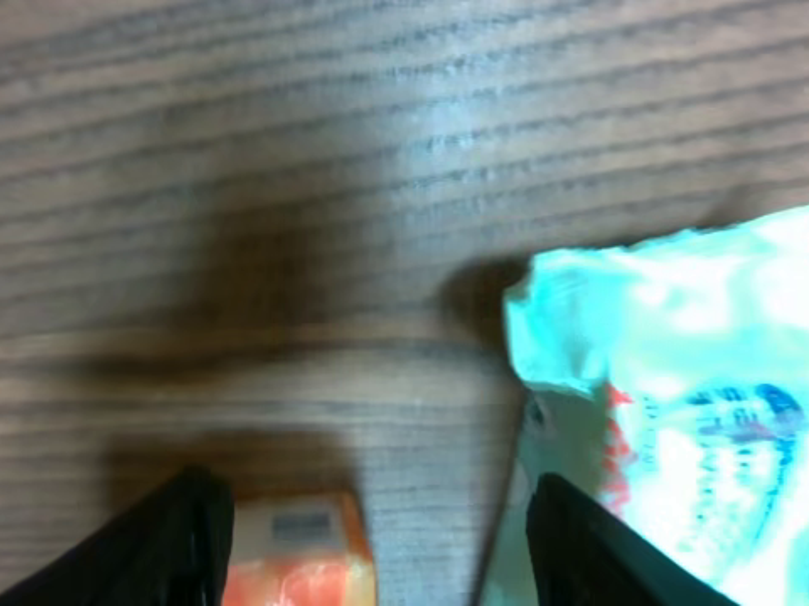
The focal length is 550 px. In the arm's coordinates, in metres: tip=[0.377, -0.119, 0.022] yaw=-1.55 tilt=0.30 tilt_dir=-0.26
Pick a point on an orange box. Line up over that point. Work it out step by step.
Orange box: at (297, 547)
Spot straight below the gripper: (359, 435)
Offset right in the image ~ -0.012 m
Offset up in the image ~ -0.015 m
Image right, in the arm's axes = (cos(yaw), sin(yaw)) = (cos(-1.55), sin(-1.55)) = (0.021, -1.000)
Image up, in the arm's axes = (-sin(yaw), cos(yaw)) = (1.000, 0.021)
Move = offset right * image right + offset up * image up = -0.012 * (0.021, -1.000) + (-0.015) * (1.000, 0.021) = (-0.015, 0.012) m
Goal = tip + move = (0.377, -0.119) + (-0.015, 0.012) = (0.362, -0.107) m
Distance to move = sqrt((-0.015)**2 + 0.012**2) = 0.019 m
Already lined up (within 0.02 m)? 0.019 < 0.02, so yes
